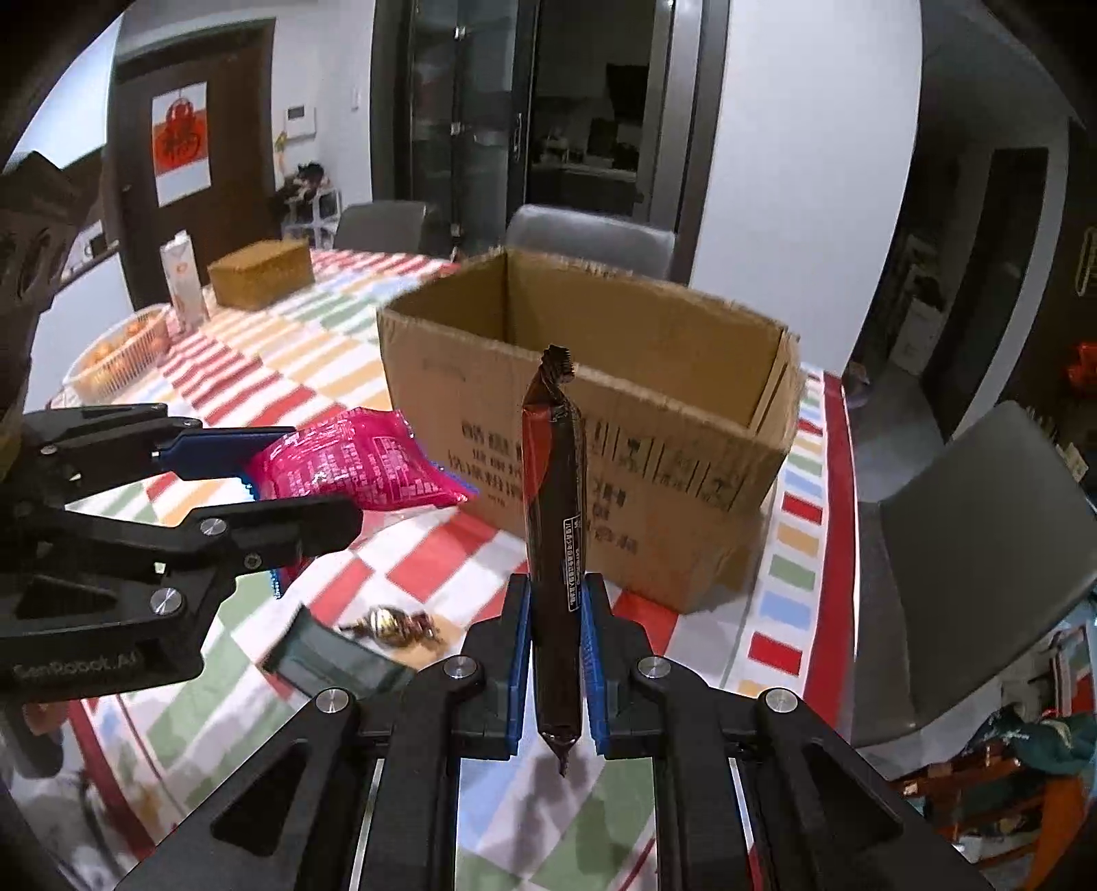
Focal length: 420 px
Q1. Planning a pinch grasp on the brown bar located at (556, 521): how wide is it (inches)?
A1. 0.6 in.

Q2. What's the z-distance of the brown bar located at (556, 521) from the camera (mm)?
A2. 105 mm.

